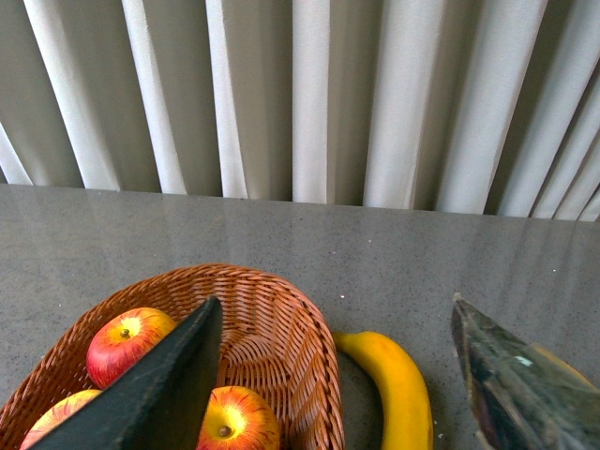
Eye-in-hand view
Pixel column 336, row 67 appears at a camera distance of 21.6 in.
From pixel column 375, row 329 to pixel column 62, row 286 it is 15.6 in.
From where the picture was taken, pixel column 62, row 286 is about 18.8 in away.
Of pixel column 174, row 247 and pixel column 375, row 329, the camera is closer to pixel column 375, row 329.
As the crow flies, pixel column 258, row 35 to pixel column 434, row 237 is 16.0 in.
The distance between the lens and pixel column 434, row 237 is 23.1 in.
